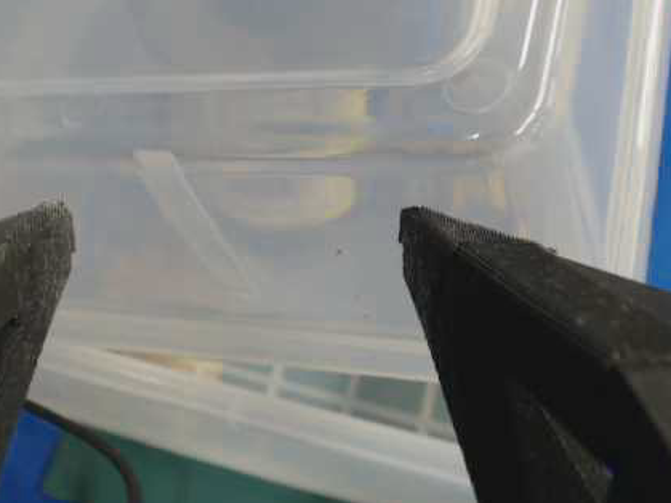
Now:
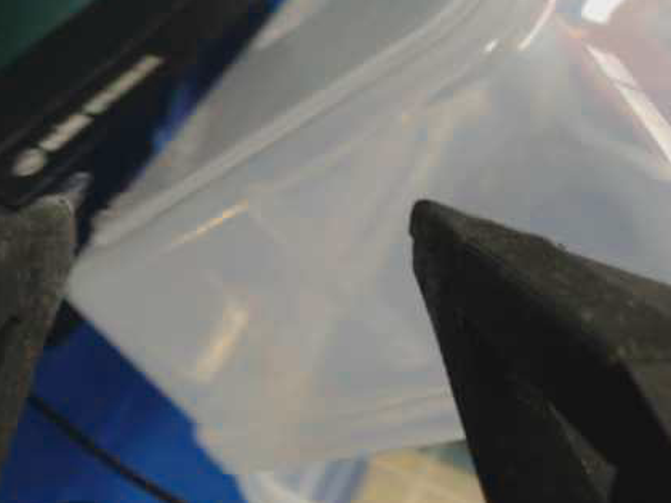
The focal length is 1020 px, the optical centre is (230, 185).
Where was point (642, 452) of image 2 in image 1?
on the gripper
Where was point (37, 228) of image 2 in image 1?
on the gripper
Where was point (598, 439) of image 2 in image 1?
on the gripper
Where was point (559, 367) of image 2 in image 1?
on the gripper
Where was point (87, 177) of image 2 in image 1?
out of view
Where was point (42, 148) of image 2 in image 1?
out of view
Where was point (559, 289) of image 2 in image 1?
on the gripper
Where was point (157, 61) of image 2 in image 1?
out of view
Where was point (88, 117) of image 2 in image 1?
out of view
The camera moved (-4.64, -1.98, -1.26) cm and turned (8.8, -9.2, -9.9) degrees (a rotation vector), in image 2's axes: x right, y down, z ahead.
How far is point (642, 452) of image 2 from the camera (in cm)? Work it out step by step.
In image 1: it moves with the camera, so can't triangulate
Estimated depth ≈ 8.8 cm
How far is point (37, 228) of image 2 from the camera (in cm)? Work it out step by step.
In image 1: it moves with the camera, so can't triangulate
Estimated depth ≈ 14.6 cm
